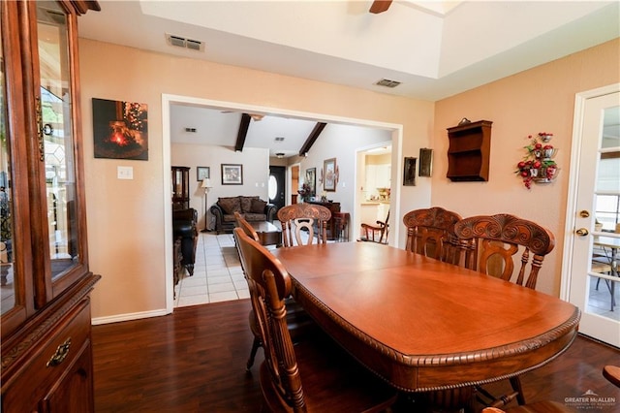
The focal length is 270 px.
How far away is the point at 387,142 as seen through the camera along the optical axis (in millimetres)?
4828

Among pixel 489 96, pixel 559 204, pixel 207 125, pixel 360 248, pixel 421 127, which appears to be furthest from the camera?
pixel 207 125

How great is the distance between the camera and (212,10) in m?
1.99

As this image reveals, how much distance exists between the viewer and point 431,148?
3740 millimetres

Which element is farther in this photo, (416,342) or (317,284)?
(317,284)

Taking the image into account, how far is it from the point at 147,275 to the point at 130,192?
0.77m

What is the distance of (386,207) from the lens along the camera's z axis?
724 cm

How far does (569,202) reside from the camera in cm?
235

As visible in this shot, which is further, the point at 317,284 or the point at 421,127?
the point at 421,127

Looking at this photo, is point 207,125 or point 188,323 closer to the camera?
point 188,323

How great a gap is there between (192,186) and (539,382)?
25.1 feet

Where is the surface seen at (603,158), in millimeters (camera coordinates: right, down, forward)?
(2386, -391, 2195)

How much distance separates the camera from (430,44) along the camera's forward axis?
269cm

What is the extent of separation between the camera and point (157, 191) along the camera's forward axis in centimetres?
246

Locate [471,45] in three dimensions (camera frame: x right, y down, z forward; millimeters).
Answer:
(1502, -1502, 2510)

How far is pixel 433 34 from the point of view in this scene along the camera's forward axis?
2.62 metres

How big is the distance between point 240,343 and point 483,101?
11.7 ft

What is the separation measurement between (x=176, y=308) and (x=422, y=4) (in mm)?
3598

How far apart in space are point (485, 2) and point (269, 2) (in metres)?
1.76

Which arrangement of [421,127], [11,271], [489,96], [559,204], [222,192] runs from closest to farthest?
[11,271], [559,204], [489,96], [421,127], [222,192]

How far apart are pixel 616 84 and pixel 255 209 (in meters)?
6.77

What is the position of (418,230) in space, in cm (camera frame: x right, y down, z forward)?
(85, 19, 211)

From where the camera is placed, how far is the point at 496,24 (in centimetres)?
228
